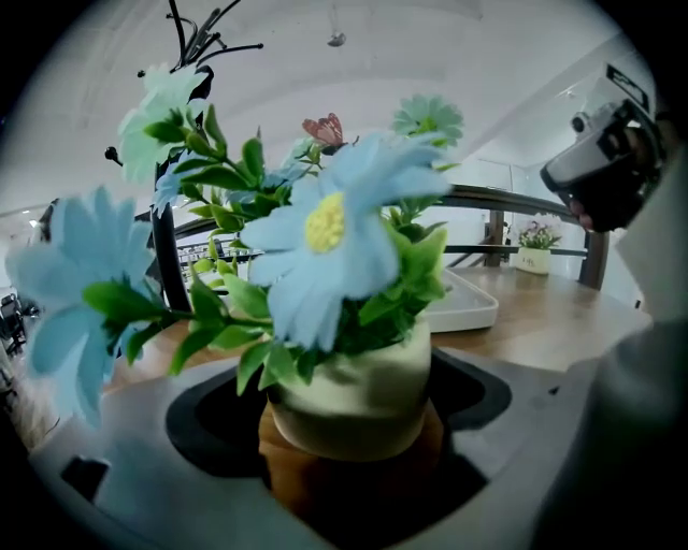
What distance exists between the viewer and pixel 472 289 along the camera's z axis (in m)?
0.229

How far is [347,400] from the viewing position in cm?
6.5

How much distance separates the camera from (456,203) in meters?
0.500

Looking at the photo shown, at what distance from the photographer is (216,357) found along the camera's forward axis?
0.468ft

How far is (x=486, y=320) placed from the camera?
163 mm
